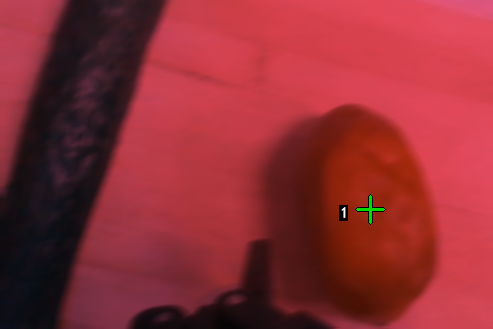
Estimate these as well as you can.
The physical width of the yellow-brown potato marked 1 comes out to 4.9 centimeters.
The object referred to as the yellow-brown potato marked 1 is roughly 8.5 centimeters long.
